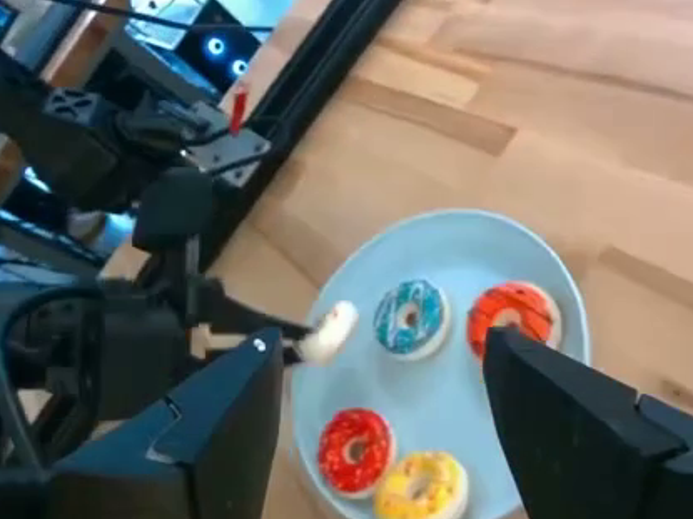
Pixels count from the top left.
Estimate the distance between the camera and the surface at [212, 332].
Its depth is about 295 millimetres.
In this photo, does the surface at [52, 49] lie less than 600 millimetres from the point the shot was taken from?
No
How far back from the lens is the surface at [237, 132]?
It's 498 millimetres away.
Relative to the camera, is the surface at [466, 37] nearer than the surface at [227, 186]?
Yes
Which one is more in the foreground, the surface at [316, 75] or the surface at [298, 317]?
The surface at [298, 317], it seems.
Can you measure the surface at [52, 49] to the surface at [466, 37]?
Best guess: 1273 millimetres.
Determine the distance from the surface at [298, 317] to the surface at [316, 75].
approx 232 millimetres
